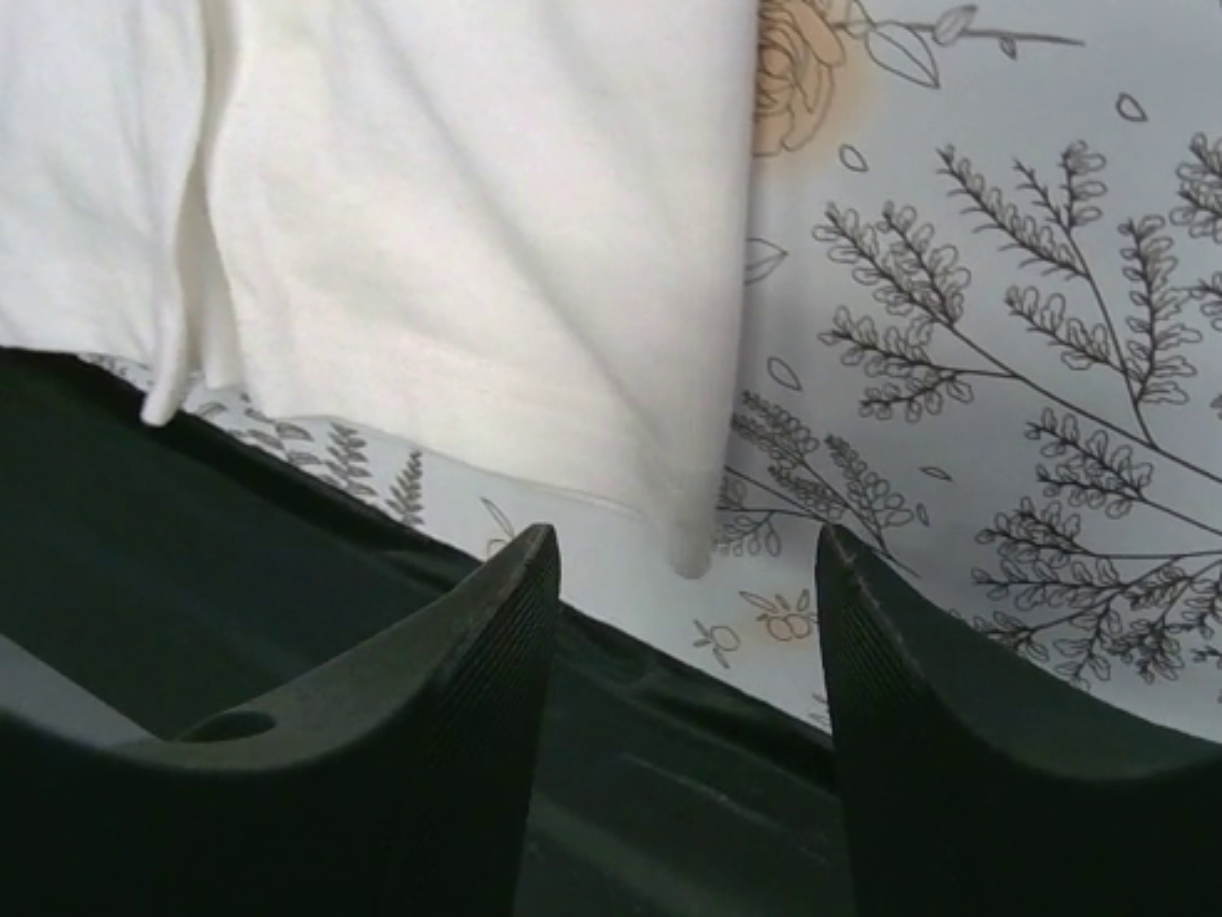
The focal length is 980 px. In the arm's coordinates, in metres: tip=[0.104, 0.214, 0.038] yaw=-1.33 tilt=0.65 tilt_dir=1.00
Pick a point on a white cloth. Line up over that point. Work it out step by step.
White cloth: at (453, 224)
Where the gripper would land: (758, 474)
Gap right in the picture ≈ -0.062 m
Gap up in the picture ≈ 0.038 m
Picture right, in the arm's axes = (cos(yaw), sin(yaw)) = (cos(-1.33), sin(-1.33)) = (0.238, -0.971)
Picture up, in the arm's axes = (-sin(yaw), cos(yaw)) = (0.971, 0.238)
Move = gap right × picture right + gap up × picture up = -0.062 × (0.238, -0.971) + 0.038 × (0.971, 0.238) = (0.022, 0.069) m
Goal = tip + move = (0.104, 0.214) + (0.022, 0.069) = (0.126, 0.283) m
Distance to move = √(0.022² + 0.069²) = 0.072 m
Already lined up (within 0.02 m)? 0.072 ≥ 0.02, so no
